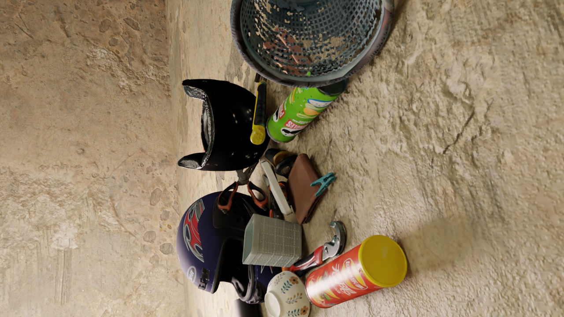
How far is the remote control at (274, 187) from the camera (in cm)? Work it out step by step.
Opposite edges: (262, 159), (289, 214)
Real size parallel to the image plane ≈ 13.2 cm
Size in the image = sqrt((289 - 262)^2 + (214 - 159)^2) = 61 px
Focal length ≈ 400 px
Distance from the camera = focal length * real size / size in the image = 400 * 13.2 / 61 = 86.6 cm
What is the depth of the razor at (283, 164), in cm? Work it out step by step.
Opposite edges: (264, 155), (292, 166)
Real size parallel to the image plane ≈ 7.1 cm
Size in the image = sqrt((292 - 264)^2 + (166 - 155)^2) = 30 px
Distance from the camera = focal length * real size / size in the image = 400 * 7.1 / 30 = 94.7 cm
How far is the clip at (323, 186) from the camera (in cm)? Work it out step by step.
Opposite edges: (311, 186), (333, 172)
Real size parallel to the image plane ≈ 4.8 cm
Size in the image = sqrt((333 - 311)^2 + (186 - 172)^2) = 26 px
Distance from the camera = focal length * real size / size in the image = 400 * 4.8 / 26 = 73.8 cm
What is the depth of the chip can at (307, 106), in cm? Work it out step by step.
Opposite edges: (278, 142), (346, 78)
Real size parallel to the image plane ≈ 18.0 cm
Size in the image = sqrt((346 - 278)^2 + (142 - 78)^2) = 93 px
Distance from the camera = focal length * real size / size in the image = 400 * 18.0 / 93 = 77.4 cm
